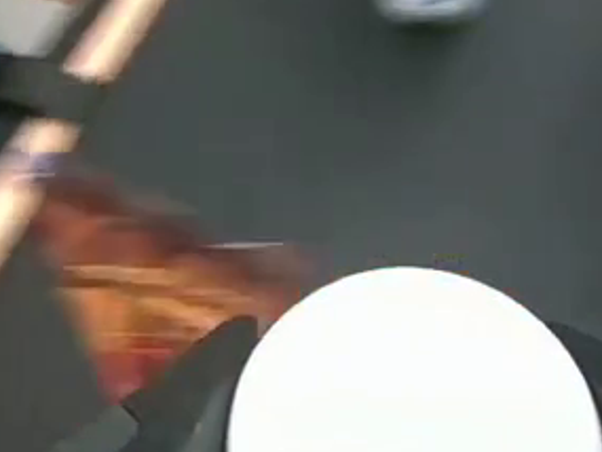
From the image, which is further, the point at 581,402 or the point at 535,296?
the point at 535,296

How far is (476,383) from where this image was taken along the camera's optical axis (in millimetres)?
80

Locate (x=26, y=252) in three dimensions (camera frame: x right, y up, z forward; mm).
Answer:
(-113, -11, 288)

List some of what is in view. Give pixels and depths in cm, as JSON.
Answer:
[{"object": "white lid", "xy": [412, 429], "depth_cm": 7.8}]

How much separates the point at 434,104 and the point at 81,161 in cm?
16.7

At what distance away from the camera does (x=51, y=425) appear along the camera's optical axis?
0.838 feet

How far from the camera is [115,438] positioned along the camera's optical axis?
0.223ft

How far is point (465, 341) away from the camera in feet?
0.27

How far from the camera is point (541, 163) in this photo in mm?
318

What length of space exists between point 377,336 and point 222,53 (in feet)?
0.93

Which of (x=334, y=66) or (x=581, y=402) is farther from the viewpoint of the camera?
(x=334, y=66)

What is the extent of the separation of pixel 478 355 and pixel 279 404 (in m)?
0.03

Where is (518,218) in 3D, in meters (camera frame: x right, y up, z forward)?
(0.098, 0.003, 0.303)

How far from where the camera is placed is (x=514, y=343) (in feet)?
0.27

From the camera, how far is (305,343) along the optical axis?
0.09 meters

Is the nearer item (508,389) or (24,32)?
(508,389)

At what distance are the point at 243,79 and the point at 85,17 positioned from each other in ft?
0.29

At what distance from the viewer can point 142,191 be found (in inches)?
12.01
